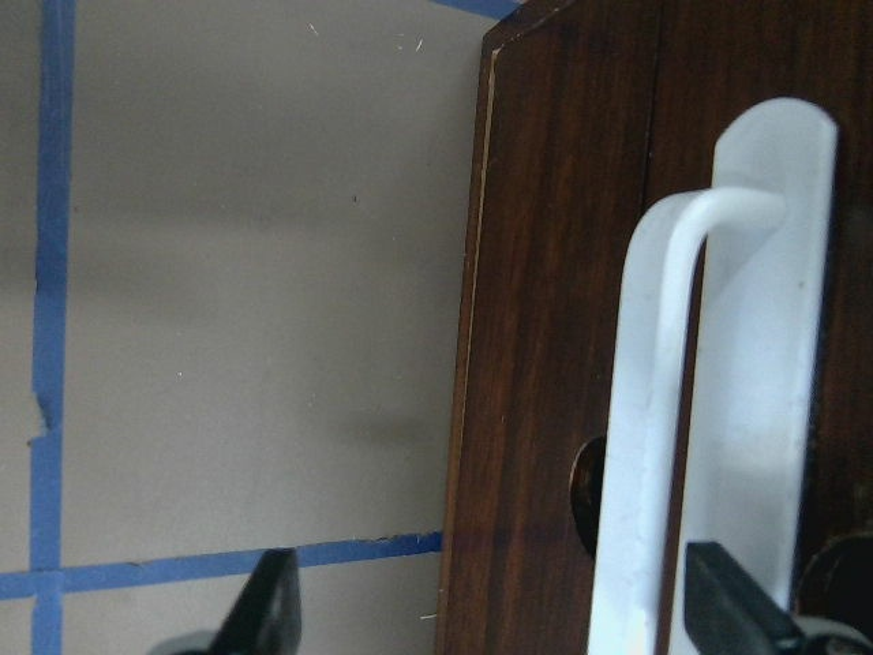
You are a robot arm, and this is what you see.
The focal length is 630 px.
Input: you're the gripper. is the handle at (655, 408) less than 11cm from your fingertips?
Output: Yes.
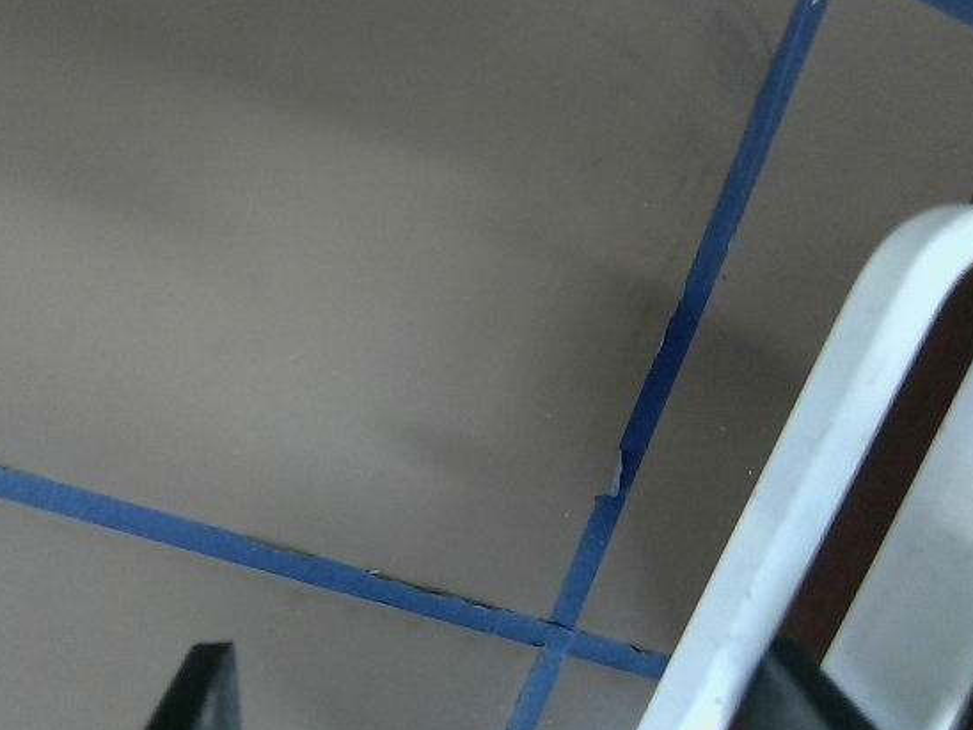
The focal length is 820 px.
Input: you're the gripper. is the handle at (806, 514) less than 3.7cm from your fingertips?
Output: No.
